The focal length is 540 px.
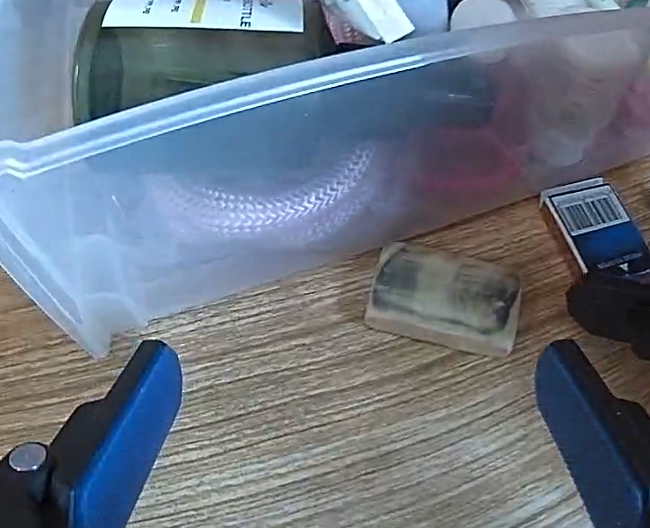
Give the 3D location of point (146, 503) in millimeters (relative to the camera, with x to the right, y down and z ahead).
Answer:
(-45, 60, 120)

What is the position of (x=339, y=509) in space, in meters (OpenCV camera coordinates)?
(0.003, 0.059, 0.120)

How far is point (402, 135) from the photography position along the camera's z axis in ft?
0.360

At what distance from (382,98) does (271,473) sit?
0.295 ft

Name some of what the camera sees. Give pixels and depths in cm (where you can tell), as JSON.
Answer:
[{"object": "clear plastic bin", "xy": [273, 201]}, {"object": "barcode", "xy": [589, 210], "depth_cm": 15.7}, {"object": "green bottle", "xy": [194, 56], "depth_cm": 9.6}, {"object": "worn eraser", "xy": [444, 299], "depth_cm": 13.7}]

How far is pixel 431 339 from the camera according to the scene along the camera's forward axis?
13.7 centimetres

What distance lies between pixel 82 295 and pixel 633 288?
0.132 m

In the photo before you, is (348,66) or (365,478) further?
(365,478)

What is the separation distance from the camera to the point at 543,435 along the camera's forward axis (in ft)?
0.420

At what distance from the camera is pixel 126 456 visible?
0.085m

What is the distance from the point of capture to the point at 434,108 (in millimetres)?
105

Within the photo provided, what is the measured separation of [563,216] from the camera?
156mm

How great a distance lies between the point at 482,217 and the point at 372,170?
61mm

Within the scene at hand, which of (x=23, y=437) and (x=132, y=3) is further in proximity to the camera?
(x=23, y=437)

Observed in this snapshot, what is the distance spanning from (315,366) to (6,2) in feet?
0.396

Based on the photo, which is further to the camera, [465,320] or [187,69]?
[465,320]

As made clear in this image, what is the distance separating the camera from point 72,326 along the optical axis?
0.121m

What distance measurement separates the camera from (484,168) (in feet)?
0.443
